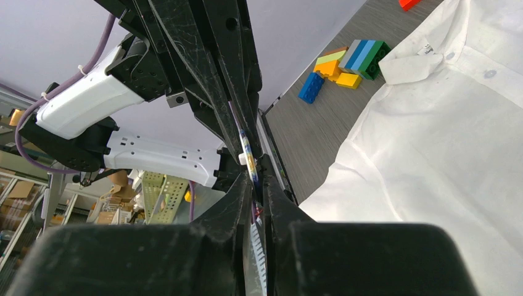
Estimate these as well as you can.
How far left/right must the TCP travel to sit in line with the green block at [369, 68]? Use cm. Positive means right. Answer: 19.9
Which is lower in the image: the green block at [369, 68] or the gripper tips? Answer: the gripper tips
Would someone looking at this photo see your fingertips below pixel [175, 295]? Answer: no
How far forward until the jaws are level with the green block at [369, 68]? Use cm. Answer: 34.6
